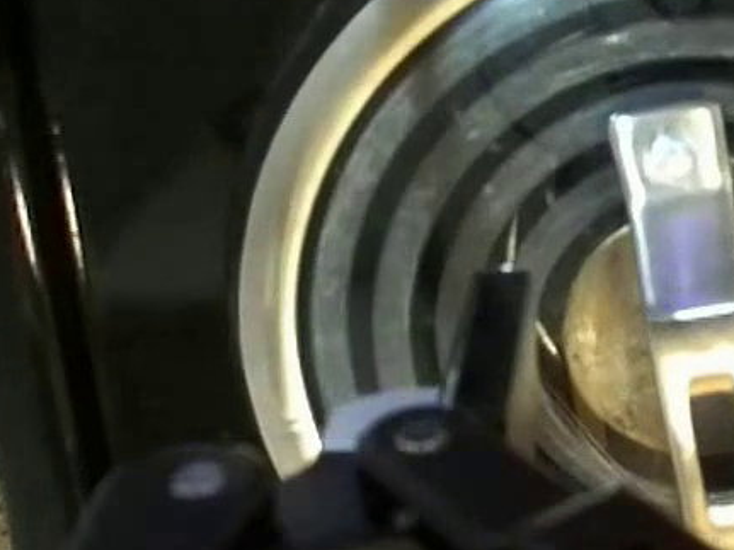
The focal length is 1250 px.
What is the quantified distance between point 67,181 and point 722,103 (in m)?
0.13

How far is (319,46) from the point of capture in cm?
23.0

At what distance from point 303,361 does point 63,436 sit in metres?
0.05

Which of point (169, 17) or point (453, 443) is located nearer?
point (453, 443)

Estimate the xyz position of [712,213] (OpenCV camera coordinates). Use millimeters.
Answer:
(57, -10, 201)

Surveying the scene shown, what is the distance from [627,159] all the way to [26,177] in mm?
115

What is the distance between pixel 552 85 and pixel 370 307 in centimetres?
5.6

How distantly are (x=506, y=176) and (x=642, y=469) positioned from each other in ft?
0.22

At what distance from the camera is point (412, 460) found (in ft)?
0.38

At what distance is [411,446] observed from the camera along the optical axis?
0.12 m

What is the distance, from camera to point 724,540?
0.664ft

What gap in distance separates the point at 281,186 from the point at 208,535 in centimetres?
13.5

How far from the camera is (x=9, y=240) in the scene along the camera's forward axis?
258mm

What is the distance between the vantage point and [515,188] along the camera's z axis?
0.23 metres

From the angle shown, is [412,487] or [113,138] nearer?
[412,487]

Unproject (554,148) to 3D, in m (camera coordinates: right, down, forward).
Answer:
(0.034, -0.023, 0.225)

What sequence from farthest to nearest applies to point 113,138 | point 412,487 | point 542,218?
point 113,138 → point 542,218 → point 412,487

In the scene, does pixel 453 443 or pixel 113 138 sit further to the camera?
pixel 113 138

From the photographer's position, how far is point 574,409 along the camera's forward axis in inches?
9.72

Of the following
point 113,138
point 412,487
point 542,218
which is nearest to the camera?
point 412,487

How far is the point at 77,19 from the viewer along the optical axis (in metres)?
0.24

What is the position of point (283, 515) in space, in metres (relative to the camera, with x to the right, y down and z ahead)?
(-0.007, 0.021, 0.117)

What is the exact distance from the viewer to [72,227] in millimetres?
261
